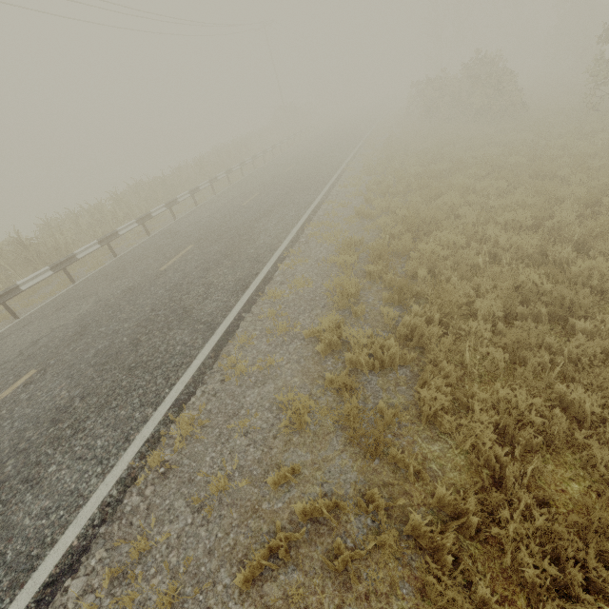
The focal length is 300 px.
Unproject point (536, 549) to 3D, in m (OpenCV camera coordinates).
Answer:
(1.87, 1.98, 2.46)

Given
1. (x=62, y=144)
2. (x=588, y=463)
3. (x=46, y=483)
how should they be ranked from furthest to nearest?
(x=62, y=144) → (x=46, y=483) → (x=588, y=463)

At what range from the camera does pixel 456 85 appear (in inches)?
759

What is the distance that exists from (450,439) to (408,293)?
282 centimetres

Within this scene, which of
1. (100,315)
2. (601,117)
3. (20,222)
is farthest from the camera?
(20,222)

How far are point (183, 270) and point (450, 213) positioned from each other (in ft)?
25.6

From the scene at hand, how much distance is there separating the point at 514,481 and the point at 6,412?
7.75 m

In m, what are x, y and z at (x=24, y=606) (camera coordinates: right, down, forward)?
(-2.78, 2.99, 3.02)

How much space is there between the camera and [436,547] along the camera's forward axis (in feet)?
9.19

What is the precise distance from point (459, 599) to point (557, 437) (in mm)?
1991

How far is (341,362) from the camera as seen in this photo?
4.98 m

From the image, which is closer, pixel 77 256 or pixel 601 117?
pixel 77 256

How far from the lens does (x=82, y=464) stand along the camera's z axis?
13.8 ft

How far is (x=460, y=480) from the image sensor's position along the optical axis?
3379 mm

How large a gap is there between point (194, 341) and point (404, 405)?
409cm

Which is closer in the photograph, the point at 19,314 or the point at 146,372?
the point at 146,372

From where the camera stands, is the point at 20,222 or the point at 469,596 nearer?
the point at 469,596

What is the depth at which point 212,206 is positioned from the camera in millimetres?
15258

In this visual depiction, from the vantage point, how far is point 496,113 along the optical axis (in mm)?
17219

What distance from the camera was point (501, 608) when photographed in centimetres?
236

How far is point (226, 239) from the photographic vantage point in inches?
412
